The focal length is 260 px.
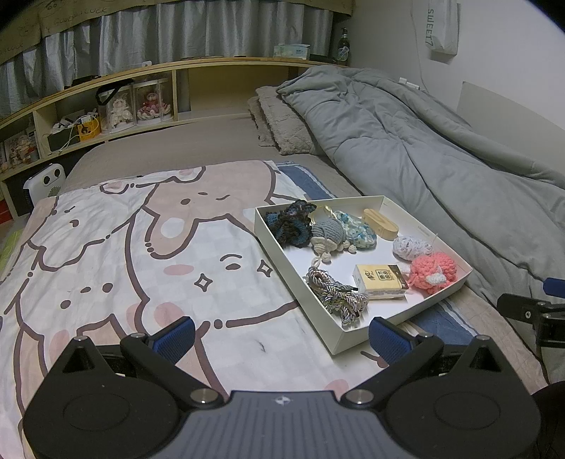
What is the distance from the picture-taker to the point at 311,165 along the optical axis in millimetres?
803

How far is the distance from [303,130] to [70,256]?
2.641 ft

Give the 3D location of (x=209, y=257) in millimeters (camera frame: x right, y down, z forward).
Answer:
(-120, 1, 431)

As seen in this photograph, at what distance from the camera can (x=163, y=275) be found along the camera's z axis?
0.389 meters

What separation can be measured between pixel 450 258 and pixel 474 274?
0.272 feet

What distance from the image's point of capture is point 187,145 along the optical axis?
0.851 metres

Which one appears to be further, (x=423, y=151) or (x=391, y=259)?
(x=423, y=151)

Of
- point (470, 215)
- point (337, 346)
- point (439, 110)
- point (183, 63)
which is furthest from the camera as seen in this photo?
point (183, 63)

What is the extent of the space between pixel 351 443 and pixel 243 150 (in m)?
0.922

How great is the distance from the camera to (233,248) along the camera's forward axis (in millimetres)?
451

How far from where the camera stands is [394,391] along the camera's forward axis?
0.202 ft

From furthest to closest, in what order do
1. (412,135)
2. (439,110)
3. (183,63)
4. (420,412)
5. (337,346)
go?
(183,63) > (439,110) > (412,135) > (337,346) > (420,412)

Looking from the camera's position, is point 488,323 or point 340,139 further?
point 340,139

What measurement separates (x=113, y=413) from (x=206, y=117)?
1.282m

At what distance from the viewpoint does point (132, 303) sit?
0.337 metres

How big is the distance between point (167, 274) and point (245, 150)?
0.618 m

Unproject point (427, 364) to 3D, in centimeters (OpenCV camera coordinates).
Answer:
(4.9, 3.6, 7.4)

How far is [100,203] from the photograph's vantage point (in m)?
0.529

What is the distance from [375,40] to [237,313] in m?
1.557

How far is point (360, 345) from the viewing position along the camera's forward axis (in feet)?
1.032

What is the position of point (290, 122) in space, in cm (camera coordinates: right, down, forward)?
(3.2, -48.3, 85.5)

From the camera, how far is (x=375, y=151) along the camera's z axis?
0.654 meters

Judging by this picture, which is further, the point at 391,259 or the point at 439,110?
the point at 439,110
